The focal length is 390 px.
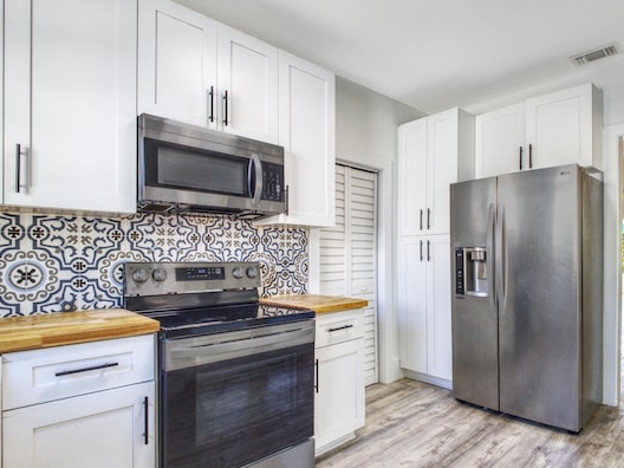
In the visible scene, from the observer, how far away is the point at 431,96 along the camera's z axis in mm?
3616

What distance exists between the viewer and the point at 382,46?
271cm

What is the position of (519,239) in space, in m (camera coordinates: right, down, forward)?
(1.43, 0.04, 2.77)

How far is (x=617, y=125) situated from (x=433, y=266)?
1679mm

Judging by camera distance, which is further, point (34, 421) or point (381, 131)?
point (381, 131)

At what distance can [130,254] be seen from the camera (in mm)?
1957

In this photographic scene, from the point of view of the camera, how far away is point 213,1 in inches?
86.5

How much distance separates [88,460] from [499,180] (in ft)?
9.54

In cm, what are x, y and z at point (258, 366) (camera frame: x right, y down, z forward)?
(-25, 62, 177)

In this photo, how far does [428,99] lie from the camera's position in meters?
3.70

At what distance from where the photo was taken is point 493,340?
113 inches

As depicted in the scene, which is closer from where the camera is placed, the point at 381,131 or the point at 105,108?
the point at 105,108

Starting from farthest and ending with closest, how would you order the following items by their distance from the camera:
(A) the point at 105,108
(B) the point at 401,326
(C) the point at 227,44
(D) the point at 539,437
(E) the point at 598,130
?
(B) the point at 401,326 → (E) the point at 598,130 → (D) the point at 539,437 → (C) the point at 227,44 → (A) the point at 105,108

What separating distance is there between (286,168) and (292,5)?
36.0 inches

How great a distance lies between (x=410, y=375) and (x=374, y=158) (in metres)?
2.04

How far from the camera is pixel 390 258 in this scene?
3.63 meters

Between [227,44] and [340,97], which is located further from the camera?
[340,97]

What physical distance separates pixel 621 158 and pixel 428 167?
1.37 meters

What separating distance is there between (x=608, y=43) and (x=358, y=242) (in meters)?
2.20

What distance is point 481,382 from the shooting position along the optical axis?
294 cm

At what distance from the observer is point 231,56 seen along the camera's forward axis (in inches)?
82.1

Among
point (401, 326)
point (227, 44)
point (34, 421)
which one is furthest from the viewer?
point (401, 326)

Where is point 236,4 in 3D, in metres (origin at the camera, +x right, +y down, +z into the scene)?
(-0.43, -1.31, 2.22)
